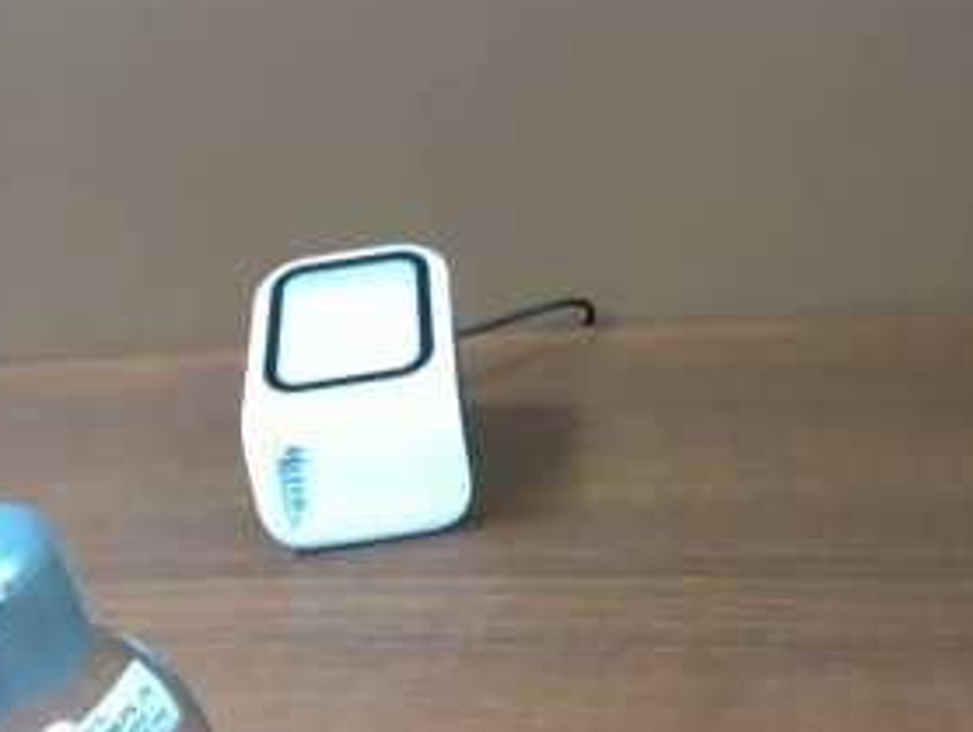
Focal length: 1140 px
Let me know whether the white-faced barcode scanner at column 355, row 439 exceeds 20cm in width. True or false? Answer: False
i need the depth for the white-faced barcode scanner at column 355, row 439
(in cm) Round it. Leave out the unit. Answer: 45
